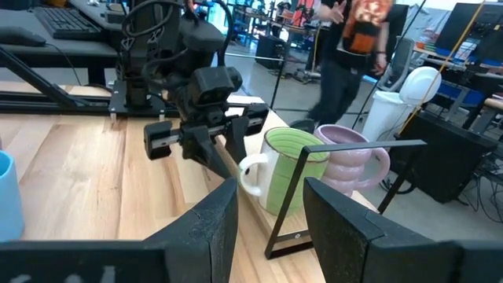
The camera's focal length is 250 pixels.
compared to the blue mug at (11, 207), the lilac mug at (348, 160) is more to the right in this shot.
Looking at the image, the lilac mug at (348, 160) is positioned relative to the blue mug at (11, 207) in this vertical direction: up.
